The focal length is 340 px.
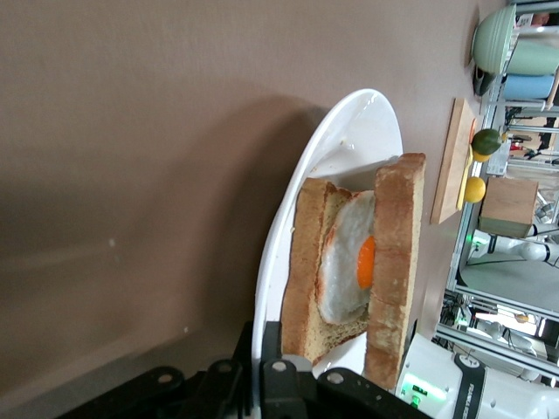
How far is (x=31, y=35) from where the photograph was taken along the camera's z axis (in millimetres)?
77

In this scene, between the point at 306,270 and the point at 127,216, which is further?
the point at 306,270

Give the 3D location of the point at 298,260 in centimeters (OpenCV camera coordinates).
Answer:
(0.8, 2.4, 17.5)

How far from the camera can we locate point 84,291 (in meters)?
0.099

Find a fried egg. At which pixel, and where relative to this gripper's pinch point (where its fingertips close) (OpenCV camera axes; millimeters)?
(349, 262), offset (47, -36, 19)

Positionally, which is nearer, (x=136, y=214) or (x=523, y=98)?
(x=136, y=214)

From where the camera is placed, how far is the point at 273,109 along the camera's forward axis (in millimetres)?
159

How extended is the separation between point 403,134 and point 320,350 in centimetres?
25.4

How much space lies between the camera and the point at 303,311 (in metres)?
0.174

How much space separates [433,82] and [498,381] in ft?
1.772

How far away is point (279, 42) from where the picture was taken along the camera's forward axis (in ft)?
0.504

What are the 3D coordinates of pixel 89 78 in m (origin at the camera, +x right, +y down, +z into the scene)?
(-0.051, -0.036, 0.089)

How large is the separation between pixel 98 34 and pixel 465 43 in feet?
2.131

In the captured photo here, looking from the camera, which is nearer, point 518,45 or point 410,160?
point 410,160

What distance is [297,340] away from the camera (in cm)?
17.5

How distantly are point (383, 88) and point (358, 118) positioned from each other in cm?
12.0

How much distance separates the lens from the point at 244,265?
163 mm

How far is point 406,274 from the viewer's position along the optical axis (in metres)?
0.154
